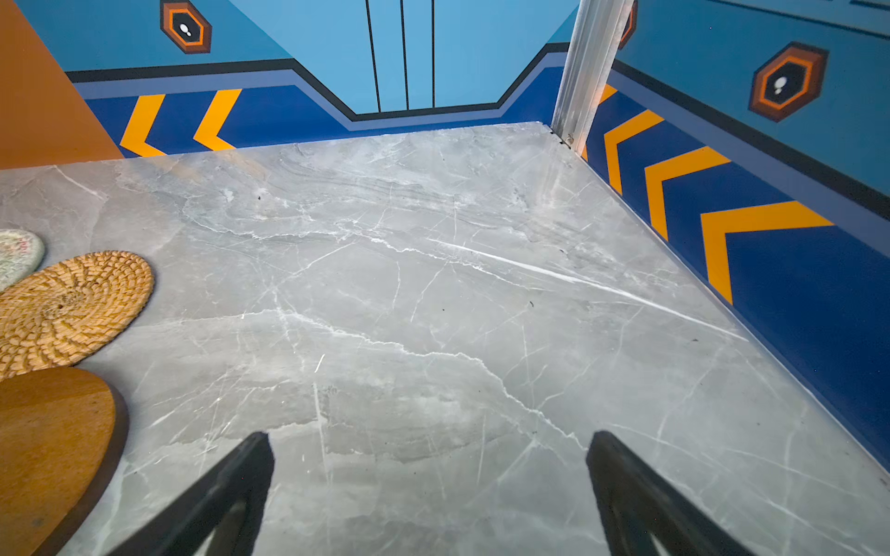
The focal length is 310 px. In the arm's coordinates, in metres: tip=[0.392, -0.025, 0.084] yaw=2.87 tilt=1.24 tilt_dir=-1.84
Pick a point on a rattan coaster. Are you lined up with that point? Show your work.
Rattan coaster: at (72, 306)
Where the gripper would land, going straight down: (432, 501)
Offset right in the image ≈ -0.252 m
Offset up in the image ≈ 0.107 m
Image right, in the arm's axes = (cos(yaw), sin(yaw)) = (cos(2.87), sin(2.87)) = (-0.963, 0.268)
Image up, in the arm's axes = (-sin(yaw), cos(yaw)) = (-0.268, -0.963)
Move = offset right × image right + offset up × image up = -0.252 × (-0.963, 0.268) + 0.107 × (-0.268, -0.963) = (0.214, -0.171) m
Goal = tip + move = (0.392, -0.025) + (0.214, -0.171) = (0.606, -0.196) m
Length of the move = √(0.214² + (-0.171)²) = 0.274 m
Lined up (within 0.02 m)? 0.274 ≥ 0.02, so no
